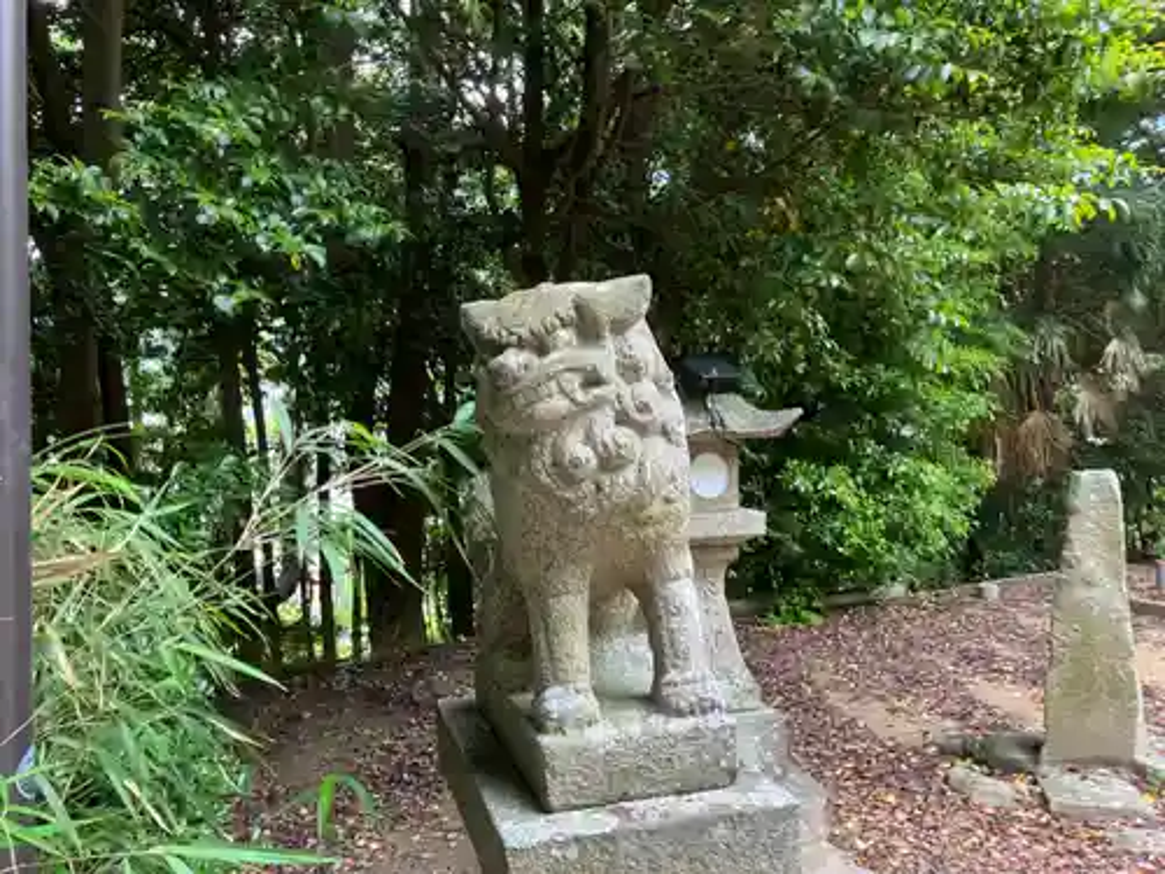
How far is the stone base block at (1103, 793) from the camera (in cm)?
326.4
